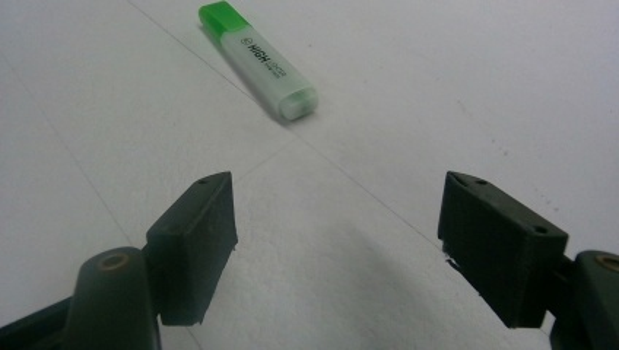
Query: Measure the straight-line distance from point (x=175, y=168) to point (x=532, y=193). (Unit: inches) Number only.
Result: 7.0
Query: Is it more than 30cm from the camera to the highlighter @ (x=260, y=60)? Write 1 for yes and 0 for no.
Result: 0
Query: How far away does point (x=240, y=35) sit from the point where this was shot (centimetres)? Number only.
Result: 20.0
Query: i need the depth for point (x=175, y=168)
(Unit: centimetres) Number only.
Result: 15.8
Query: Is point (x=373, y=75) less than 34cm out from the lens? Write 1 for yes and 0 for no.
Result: 1
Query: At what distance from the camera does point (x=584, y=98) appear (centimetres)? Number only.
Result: 19.4
